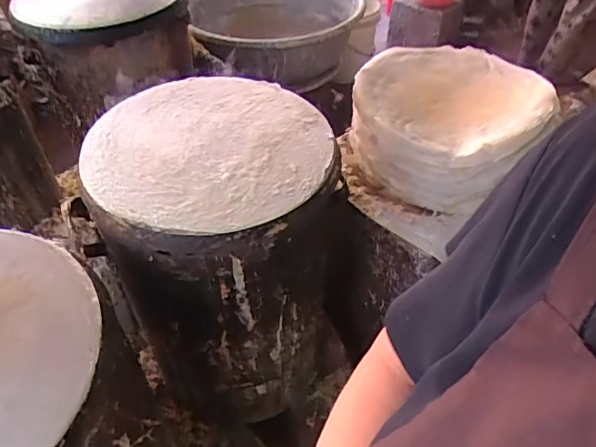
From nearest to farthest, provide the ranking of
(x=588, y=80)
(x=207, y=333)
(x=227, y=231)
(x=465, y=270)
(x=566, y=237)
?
(x=566, y=237)
(x=465, y=270)
(x=227, y=231)
(x=207, y=333)
(x=588, y=80)

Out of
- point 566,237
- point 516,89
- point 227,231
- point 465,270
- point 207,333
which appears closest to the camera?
point 566,237

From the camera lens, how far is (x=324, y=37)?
1325 mm

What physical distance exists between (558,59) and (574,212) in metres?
2.49

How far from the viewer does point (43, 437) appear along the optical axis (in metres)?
0.48

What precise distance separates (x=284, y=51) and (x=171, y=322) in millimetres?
793

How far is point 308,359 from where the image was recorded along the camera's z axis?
41.92 inches

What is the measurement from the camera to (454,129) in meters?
0.89

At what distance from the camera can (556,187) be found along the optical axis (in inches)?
9.30

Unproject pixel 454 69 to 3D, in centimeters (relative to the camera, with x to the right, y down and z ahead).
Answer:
(31.5, -31.2, 99.6)

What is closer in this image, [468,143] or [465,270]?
[465,270]

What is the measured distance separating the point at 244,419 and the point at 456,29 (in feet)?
6.46

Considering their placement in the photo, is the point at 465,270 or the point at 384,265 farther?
the point at 384,265

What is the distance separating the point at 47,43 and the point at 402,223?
2.657ft

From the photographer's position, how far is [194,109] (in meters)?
0.80

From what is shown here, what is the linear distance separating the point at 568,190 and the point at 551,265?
3.6cm

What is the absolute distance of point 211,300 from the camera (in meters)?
0.74

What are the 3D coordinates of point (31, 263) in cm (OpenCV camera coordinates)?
(-32.6, 4.8, 60.3)

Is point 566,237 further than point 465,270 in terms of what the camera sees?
No

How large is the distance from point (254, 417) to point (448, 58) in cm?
85.4

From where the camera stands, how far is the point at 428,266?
90.1 centimetres

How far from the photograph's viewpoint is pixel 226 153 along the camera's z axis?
0.72m

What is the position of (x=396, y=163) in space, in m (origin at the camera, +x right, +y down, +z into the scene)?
(0.174, -0.107, 0.875)
